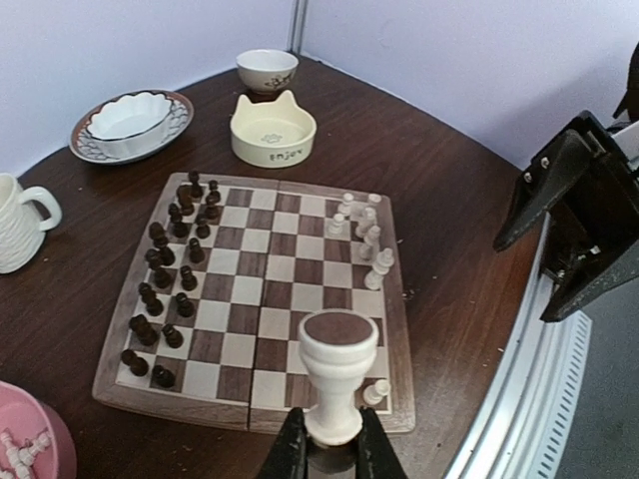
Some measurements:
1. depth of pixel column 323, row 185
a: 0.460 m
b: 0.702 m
a
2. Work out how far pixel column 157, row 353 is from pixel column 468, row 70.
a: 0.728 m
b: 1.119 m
a
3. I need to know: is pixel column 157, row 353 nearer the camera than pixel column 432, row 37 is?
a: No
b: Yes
b
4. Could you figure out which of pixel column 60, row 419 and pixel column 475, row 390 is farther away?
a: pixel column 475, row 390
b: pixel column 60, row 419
a
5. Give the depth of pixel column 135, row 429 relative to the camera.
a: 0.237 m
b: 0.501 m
a
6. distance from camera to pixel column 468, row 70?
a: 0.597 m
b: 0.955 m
a
